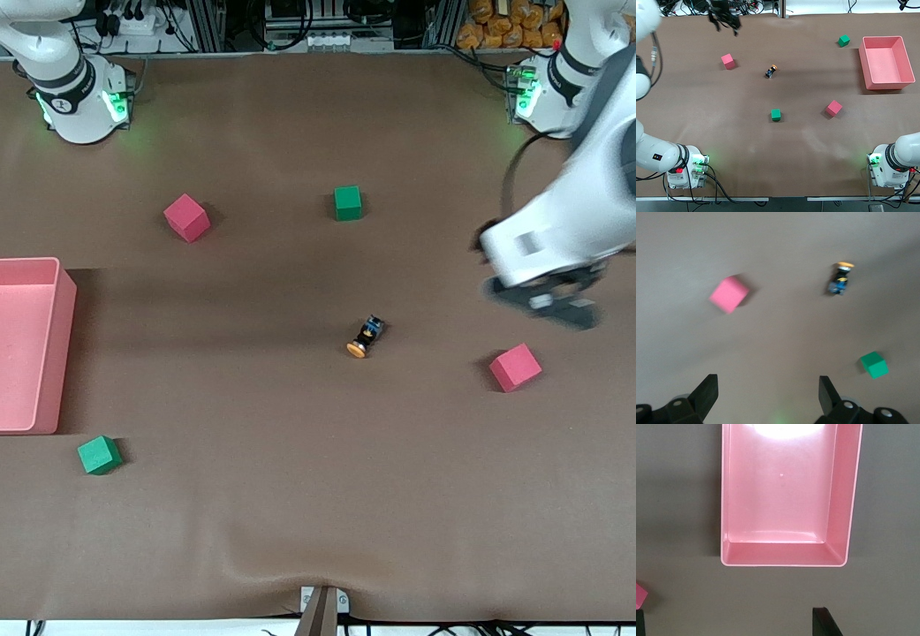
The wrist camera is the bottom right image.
Operator: Give the horizontal offset in the image from the fingertips to the pink tray located at (851,478). Report lengths in centimetres. Digits only. Use signs: + is right.
Robot: 20.4
Operator: How far must I push the gripper forward so the fingertips line up with the pink tray located at (851,478) in centimetres? Digits only.
Robot: 36.8
